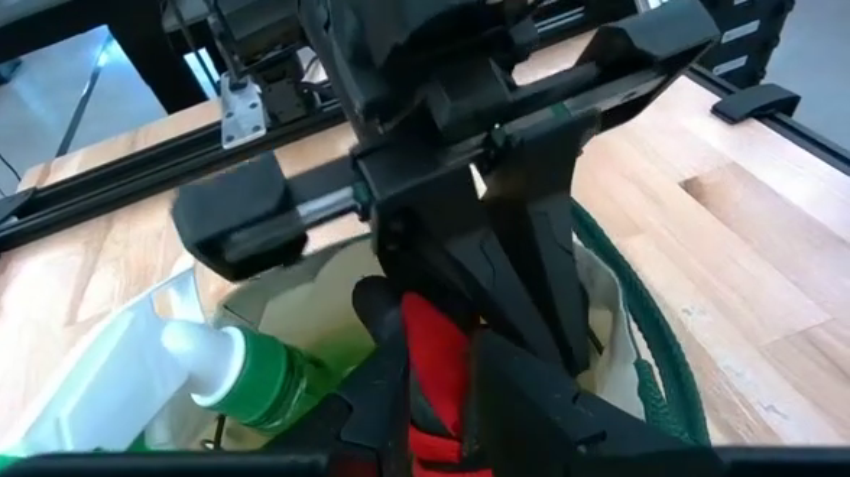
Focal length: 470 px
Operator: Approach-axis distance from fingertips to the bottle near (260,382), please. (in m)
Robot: 0.03 m
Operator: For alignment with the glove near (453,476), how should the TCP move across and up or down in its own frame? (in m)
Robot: right: 0.01 m, down: 0.05 m
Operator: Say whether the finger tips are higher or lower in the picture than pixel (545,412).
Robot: higher
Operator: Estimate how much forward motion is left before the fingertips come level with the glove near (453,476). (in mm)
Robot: 12 mm
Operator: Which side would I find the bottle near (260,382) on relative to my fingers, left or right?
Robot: left
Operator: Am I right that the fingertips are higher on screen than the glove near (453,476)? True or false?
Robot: true
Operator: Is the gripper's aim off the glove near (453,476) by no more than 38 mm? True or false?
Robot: false
